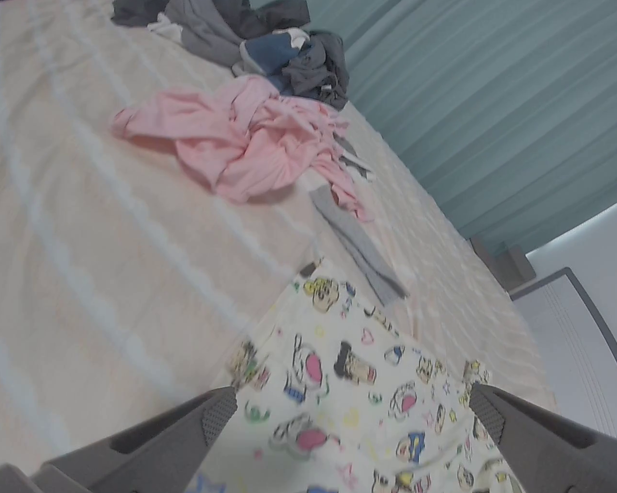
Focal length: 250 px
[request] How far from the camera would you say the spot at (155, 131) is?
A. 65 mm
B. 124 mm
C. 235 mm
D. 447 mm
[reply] C. 235 mm
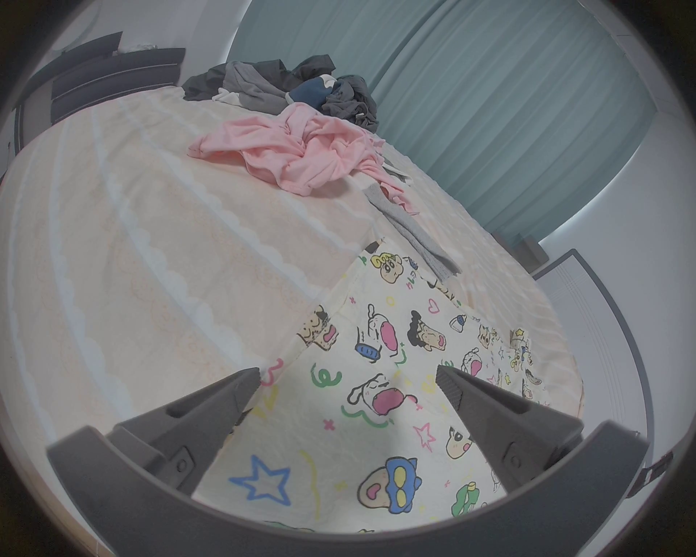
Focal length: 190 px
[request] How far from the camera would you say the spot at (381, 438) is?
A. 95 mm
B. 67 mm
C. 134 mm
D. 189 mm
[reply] A. 95 mm
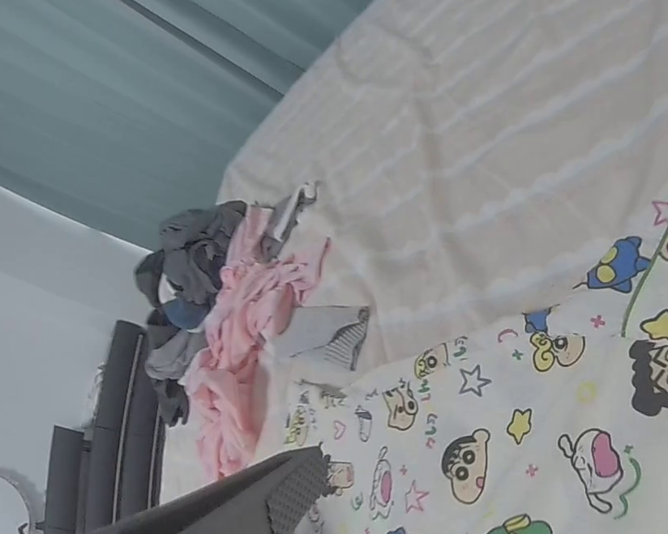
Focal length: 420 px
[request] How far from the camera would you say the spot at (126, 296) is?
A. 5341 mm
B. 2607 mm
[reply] B. 2607 mm
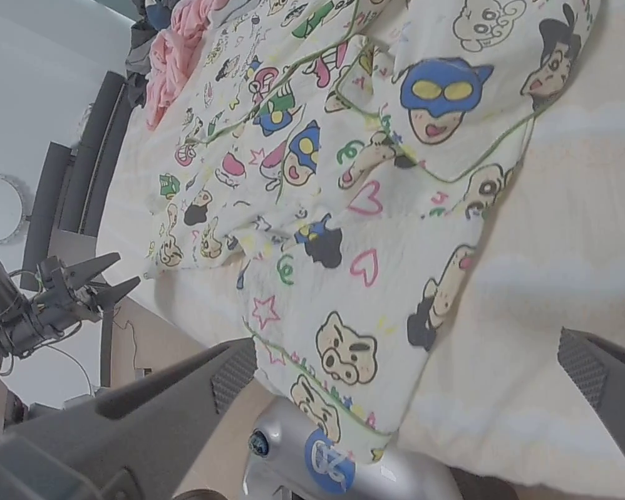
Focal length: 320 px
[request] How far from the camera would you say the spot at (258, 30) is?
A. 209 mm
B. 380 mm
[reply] B. 380 mm
